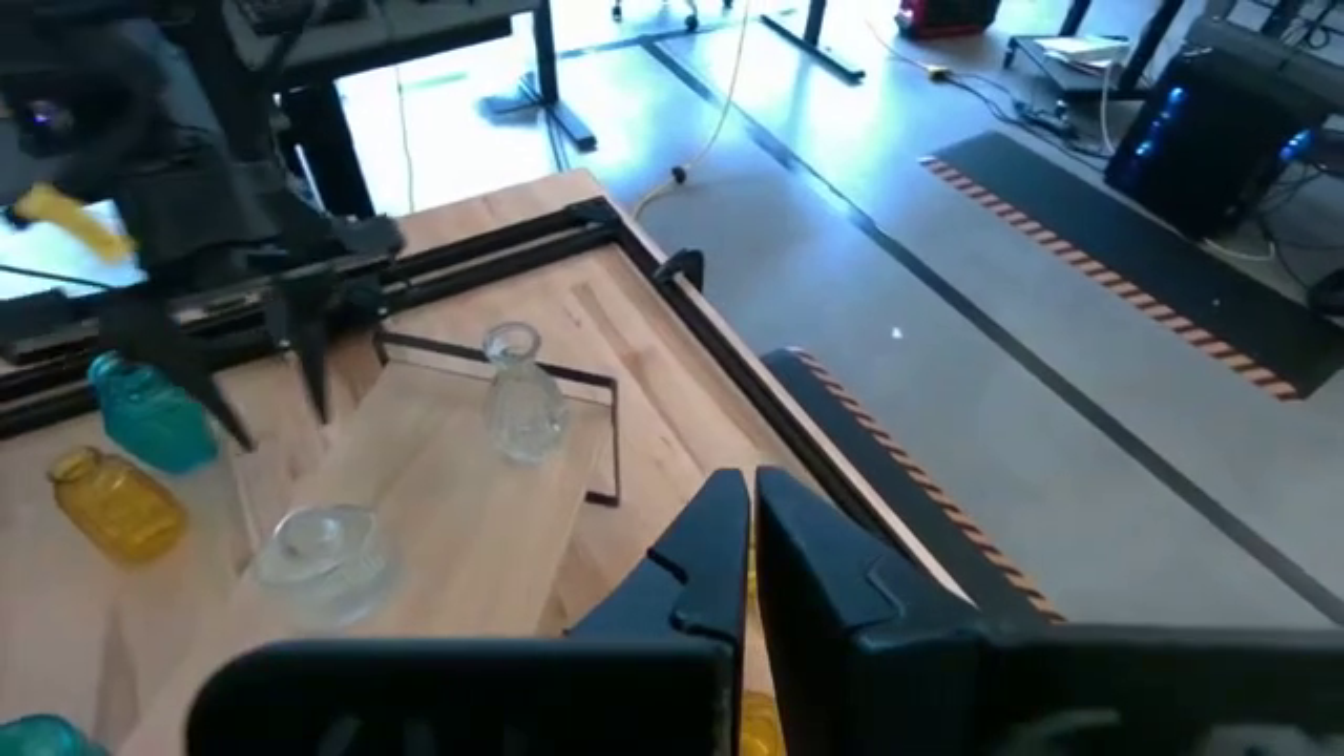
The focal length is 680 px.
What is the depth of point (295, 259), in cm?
34.9
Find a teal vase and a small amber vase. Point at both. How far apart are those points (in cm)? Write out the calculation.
Teal vase: at (156, 423), depth ≈ 59.9 cm
Small amber vase: at (122, 511), depth ≈ 56.0 cm
Gap in the image plane ≈ 7.1 cm
Depth gap = 59.9 - 56.0 = 3.9 cm
Total distance = √(gap in the image plane² + depth gap²) = √(7.1² + 3.9²) = 8.1 cm
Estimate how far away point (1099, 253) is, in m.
2.39
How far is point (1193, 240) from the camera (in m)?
2.49
